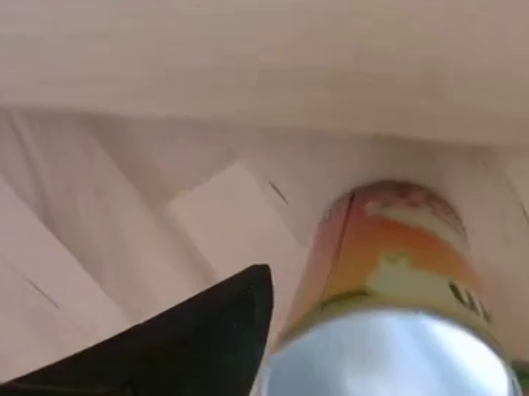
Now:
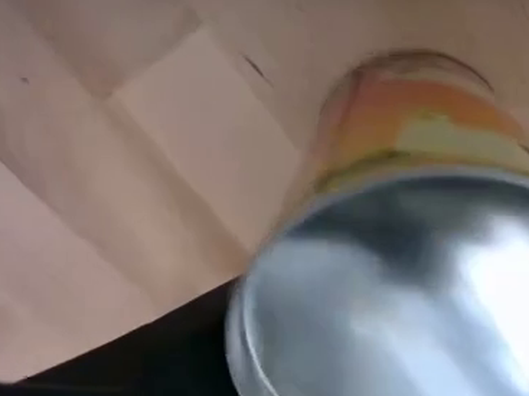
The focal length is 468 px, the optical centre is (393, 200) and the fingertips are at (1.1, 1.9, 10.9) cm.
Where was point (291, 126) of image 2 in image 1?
[298, 229]
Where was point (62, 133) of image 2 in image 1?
[120, 232]
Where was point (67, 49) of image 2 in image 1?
[134, 173]
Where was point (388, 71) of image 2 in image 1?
[376, 202]
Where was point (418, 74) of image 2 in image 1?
[396, 211]
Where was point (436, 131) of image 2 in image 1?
[397, 274]
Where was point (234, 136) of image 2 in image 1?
[254, 237]
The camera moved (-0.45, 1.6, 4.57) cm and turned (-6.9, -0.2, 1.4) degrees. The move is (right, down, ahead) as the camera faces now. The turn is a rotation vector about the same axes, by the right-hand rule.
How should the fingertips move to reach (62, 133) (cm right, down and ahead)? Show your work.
Same point in image 1: (120, 232)
Lens distortion: small
Corrected for the turn = (120, 232) rotated by (6.9, 0.2, -1.4) degrees = (123, 182)
Disparity in x = 123 - 62 = 61 px
Pixels from centre = 123 - 393 = -270 px
Depth = (focal length * move right - pixels from centre * move ahead) / disparity = (468 * (-0.45) - (-270) * 4.57) / 61 = (-210.6 - (-1233.9)) / 61 = 1023.3 / 61 = 16.8 cm
Right of the camera = (x - centre x) * depth / focal length = (62 - 393) * 16.8 / 468 = -11.9 cm
Down from the camera = (y - centre y) * depth / focal length = (133 - 200) * 16.8 / 468 = -2.4 cm
From the fingertips = (right, down, depth) - fingertips = (-11.9, -2.4, 16.8) - (1.1, 1.9, 10.9) = (-13.0, -4.3, 5.9) cm
Between the fingers? no
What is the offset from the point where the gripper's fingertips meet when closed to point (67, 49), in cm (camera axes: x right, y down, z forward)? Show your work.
Same point in image 1: (134, 173)
Lens distortion: small
Corrected for the turn = (134, 173) rotated by (6.9, 0.2, -1.4) degrees = (131, 122)
Disparity in y = 122 - 49 = 73 px
Pixels from centre = 122 - 200 = -78 px
Depth = (focal length * move down - pixels from centre * move ahead) / disparity = (468 * 1.6 - (-78) * 4.57) / 73 = (748.8 - (-356.46)) / 73 = 1105.26 / 73 = 15.1 cm
Right of the camera ≈ -10.7 cm
Down from the camera ≈ -4.9 cm
From the fingertips = (right, down, depth) - fingertips = (-10.7, -4.9, 15.1) - (1.1, 1.9, 10.9) = (-11.8, -6.8, 4.2) cm
Between the fingers? no
